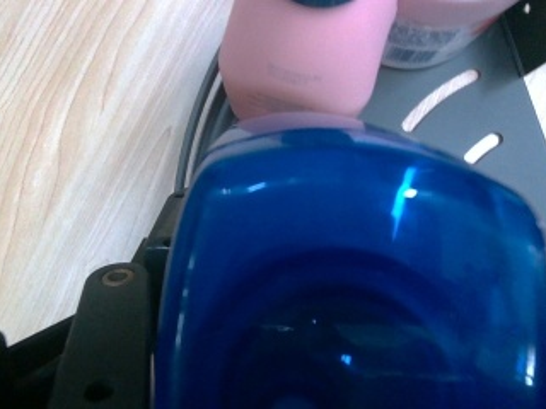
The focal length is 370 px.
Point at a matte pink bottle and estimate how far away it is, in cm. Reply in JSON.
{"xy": [301, 51], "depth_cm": 13.2}
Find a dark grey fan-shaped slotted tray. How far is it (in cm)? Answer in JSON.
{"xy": [488, 108], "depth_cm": 21.7}
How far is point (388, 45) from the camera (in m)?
0.202
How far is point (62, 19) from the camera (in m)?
0.249
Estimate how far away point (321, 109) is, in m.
0.156
